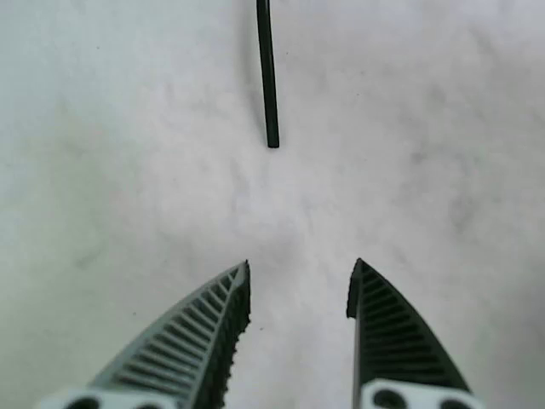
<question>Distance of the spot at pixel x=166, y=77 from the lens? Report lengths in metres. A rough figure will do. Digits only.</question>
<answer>0.17</answer>
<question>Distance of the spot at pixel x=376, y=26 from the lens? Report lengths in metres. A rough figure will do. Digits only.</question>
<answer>0.16</answer>
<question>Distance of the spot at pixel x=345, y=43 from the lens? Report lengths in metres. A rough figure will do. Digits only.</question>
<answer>0.16</answer>
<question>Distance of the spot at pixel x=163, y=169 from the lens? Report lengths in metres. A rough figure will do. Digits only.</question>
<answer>0.17</answer>
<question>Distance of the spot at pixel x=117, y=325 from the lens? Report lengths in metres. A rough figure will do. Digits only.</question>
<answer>0.17</answer>
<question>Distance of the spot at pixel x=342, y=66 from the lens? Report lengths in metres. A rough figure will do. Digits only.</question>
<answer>0.16</answer>
